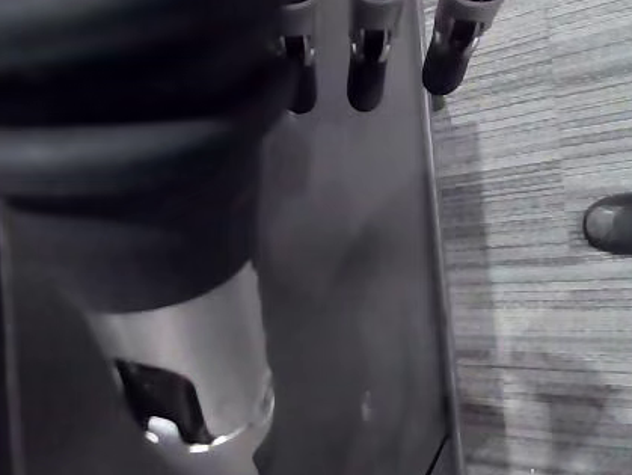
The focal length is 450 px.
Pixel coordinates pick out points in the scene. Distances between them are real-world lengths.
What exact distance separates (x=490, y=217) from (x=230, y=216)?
2.051 feet

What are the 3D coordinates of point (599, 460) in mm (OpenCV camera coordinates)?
(348, 275, 581)

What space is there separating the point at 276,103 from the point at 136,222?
0.085 ft

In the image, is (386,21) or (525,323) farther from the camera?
(525,323)

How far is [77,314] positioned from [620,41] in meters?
0.681

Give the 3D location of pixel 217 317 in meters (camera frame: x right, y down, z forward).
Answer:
(-0.017, 0.013, 0.076)

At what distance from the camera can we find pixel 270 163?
18.9cm

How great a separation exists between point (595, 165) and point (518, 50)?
184mm

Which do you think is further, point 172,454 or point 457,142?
point 457,142

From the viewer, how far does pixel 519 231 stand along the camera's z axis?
0.620 m

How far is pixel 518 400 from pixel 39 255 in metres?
0.675

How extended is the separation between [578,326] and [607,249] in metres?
0.103

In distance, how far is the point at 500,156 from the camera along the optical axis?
0.631 metres

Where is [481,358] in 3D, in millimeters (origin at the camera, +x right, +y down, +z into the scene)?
(229, 166, 644)

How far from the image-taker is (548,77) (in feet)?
1.974

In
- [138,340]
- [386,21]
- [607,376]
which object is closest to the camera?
[138,340]

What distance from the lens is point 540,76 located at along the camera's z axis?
60.5 cm

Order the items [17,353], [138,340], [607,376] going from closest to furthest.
1. [138,340]
2. [17,353]
3. [607,376]

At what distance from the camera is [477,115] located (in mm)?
645

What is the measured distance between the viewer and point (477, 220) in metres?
0.646

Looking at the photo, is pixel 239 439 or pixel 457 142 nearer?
pixel 239 439

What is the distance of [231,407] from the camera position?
8.7 cm

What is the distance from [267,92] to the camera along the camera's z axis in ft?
0.206
